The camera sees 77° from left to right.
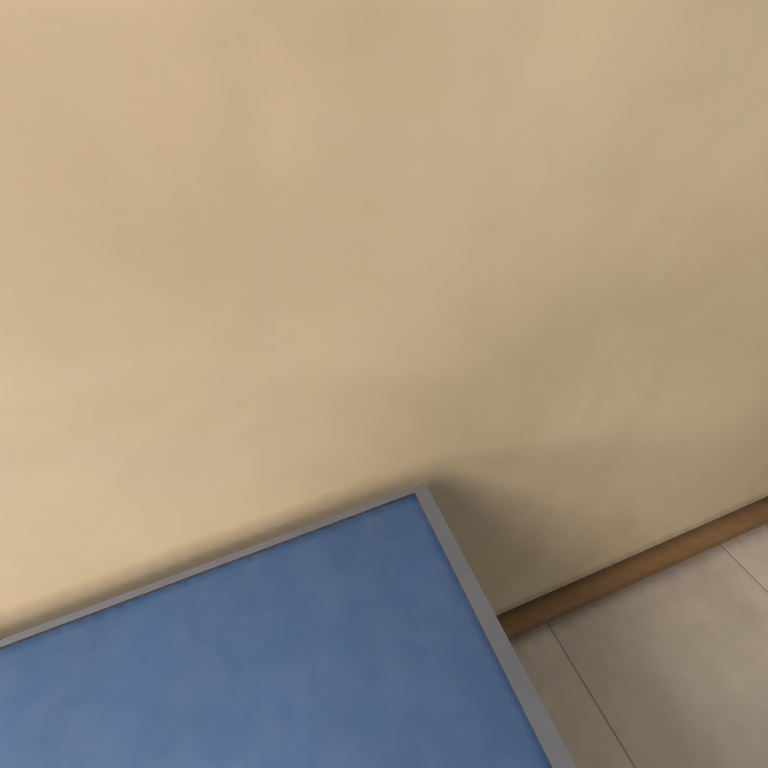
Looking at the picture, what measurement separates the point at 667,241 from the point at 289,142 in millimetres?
507

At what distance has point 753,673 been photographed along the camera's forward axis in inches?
46.97

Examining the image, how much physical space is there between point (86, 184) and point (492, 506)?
2.589 feet

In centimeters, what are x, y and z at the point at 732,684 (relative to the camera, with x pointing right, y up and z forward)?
(86.1, -74.3, 118.1)

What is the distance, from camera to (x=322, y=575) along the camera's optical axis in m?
0.606

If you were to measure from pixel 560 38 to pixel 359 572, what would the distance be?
0.605 m

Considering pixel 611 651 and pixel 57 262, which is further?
pixel 611 651

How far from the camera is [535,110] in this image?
1.506 feet

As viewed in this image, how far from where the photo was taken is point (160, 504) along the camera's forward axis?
60.6cm

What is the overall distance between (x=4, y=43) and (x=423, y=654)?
63.3cm

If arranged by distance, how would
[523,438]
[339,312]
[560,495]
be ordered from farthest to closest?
[560,495] → [523,438] → [339,312]

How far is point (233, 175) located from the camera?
0.403 meters

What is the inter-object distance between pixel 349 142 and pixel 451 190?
11.7cm

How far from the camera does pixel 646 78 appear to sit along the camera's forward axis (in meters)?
0.478

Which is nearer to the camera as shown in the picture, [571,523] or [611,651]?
[571,523]

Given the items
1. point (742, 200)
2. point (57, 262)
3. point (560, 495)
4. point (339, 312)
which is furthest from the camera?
point (560, 495)

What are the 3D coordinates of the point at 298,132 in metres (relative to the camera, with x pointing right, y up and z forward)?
(-0.072, 0.211, 0.400)

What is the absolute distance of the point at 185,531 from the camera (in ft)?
2.143

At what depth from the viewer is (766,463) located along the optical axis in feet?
4.162

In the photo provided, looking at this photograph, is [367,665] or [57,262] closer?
[57,262]

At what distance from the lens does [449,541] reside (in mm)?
617

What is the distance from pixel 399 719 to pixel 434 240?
1.624 ft

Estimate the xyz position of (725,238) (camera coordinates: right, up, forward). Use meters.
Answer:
(0.476, 0.203, 0.666)
